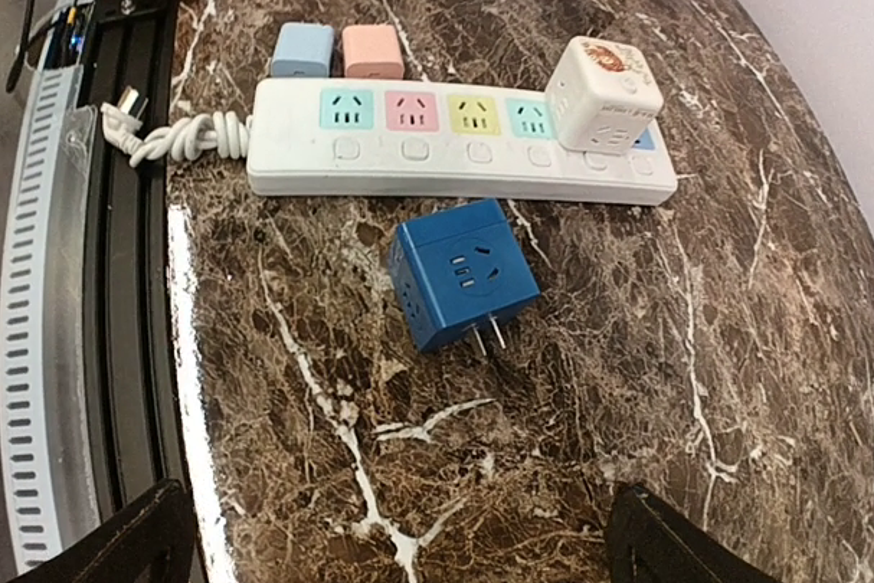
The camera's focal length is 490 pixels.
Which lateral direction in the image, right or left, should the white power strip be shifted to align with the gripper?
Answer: right
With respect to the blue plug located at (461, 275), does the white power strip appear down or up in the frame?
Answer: up
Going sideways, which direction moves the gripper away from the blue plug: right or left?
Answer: left
